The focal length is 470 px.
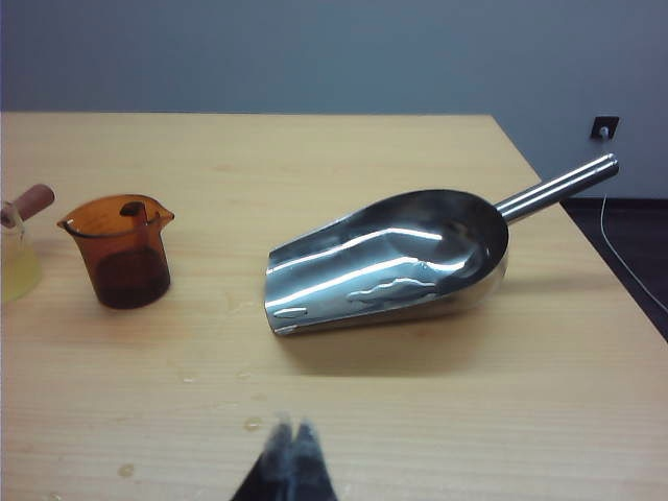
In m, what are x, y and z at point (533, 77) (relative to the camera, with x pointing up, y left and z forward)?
(0.626, -0.709, 1.744)

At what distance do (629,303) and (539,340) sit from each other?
0.291 ft

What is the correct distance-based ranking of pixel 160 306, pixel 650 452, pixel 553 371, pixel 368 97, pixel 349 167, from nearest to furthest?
pixel 650 452 → pixel 553 371 → pixel 160 306 → pixel 349 167 → pixel 368 97

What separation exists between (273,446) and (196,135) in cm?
46.7

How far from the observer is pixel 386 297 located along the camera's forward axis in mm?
317

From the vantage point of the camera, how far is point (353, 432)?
0.250 meters

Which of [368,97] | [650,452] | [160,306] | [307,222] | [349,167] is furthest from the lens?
[368,97]

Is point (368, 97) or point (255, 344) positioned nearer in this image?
point (255, 344)

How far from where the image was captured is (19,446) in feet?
0.789

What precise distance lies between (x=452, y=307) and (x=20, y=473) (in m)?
0.245

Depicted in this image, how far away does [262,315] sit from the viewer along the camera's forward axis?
0.326 metres

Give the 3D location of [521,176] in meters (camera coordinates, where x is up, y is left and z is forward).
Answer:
(0.079, -0.199, 0.522)

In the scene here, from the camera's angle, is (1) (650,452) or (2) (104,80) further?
(2) (104,80)

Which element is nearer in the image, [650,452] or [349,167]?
[650,452]

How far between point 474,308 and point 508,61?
63.79 inches

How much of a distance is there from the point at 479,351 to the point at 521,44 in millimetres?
1663

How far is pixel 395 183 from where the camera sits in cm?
50.3

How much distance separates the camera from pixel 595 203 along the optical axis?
206.0 cm

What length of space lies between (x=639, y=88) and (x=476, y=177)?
1679 mm

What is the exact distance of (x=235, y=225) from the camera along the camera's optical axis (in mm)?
426

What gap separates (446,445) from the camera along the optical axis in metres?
0.245

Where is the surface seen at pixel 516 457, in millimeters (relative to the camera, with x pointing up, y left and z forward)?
(-105, -89, 240)

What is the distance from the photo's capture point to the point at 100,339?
0.305 meters
